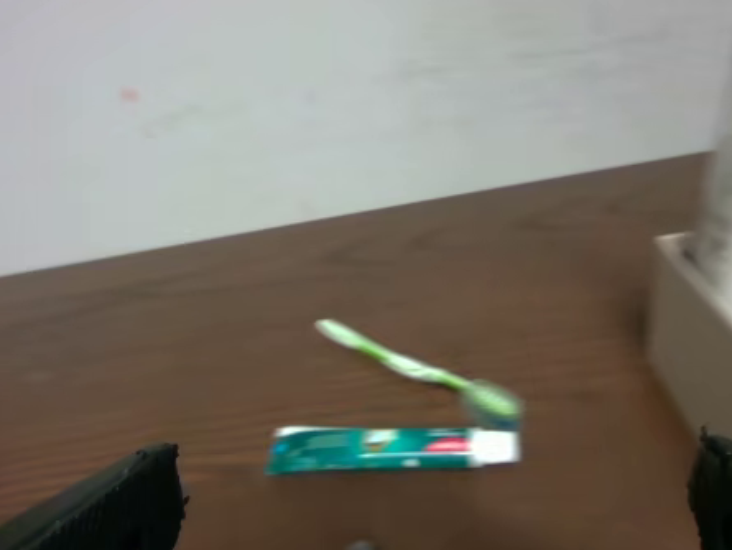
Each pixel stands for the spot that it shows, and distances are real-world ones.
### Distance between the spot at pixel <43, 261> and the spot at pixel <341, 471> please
approximately 49.8 centimetres

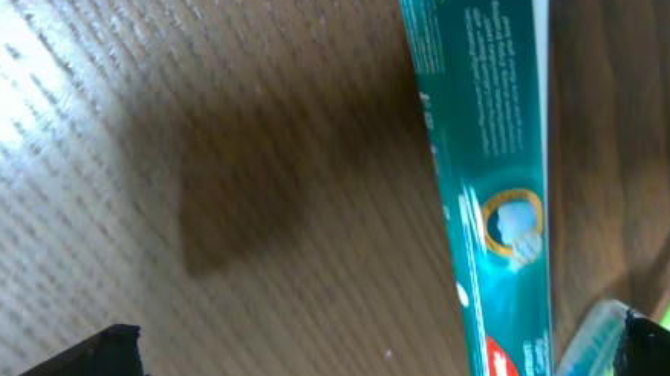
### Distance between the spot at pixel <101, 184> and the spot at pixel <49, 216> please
approximately 1.3 centimetres

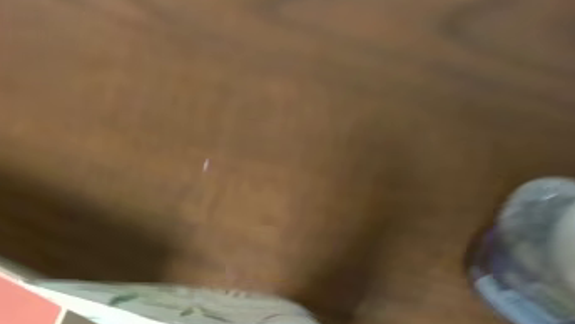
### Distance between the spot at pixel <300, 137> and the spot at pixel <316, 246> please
approximately 7.4 centimetres

